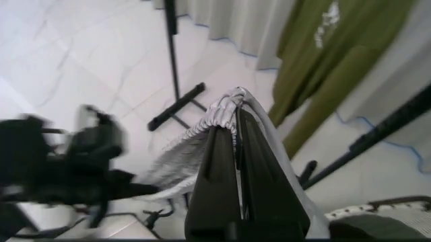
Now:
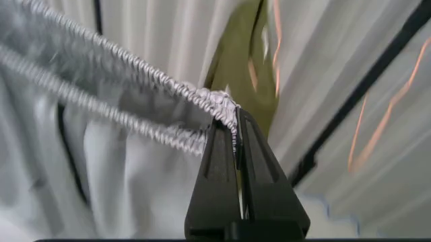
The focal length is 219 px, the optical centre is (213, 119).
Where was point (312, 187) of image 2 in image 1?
[406, 135]
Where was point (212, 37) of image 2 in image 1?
out of view
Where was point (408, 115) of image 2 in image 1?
out of view
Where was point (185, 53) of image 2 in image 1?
out of view
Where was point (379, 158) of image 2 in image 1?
out of view
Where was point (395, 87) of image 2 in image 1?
out of view
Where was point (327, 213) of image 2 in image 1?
[423, 166]
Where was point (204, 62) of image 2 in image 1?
out of view
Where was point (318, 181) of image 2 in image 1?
[418, 128]
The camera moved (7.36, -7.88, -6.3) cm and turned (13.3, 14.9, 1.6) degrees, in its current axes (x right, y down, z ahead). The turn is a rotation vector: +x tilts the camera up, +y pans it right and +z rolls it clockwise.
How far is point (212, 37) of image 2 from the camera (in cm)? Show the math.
In image 1: out of view, so can't triangulate
Estimated depth ≈ 109.7 cm
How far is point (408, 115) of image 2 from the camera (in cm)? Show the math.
In image 1: out of view, so can't triangulate
Estimated depth ≈ 87.7 cm
